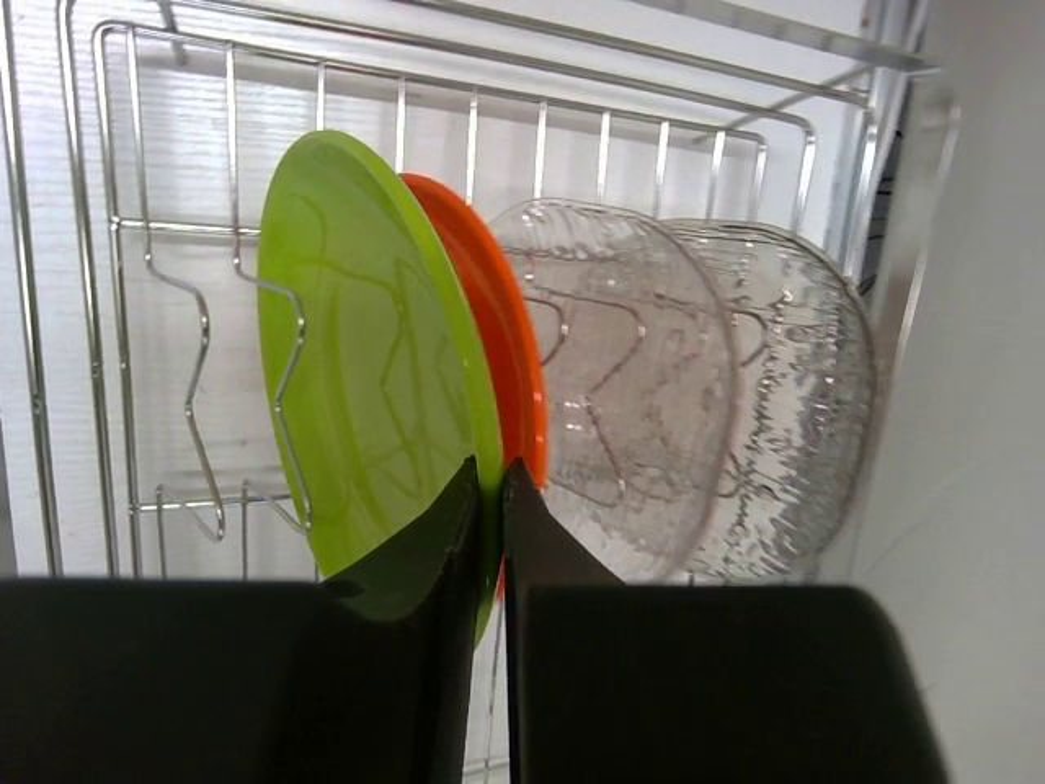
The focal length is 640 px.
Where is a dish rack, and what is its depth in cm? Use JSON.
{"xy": [160, 113], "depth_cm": 23.5}
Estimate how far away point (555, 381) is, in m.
0.260
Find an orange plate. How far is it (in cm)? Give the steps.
Pixel: (484, 270)
Opposite edges: (443, 185), (546, 464)
Span in pixels = sqrt((546 - 443)**2 + (464 - 185)**2) = 297 px
Physical span ~ 8.3 cm
Depth = focal length * physical span / span in pixels = 640 * 8.3 / 297 = 17.9 cm
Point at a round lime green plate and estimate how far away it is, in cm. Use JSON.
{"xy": [389, 400], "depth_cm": 19.1}
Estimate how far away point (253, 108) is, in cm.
24.6
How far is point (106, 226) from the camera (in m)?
0.239
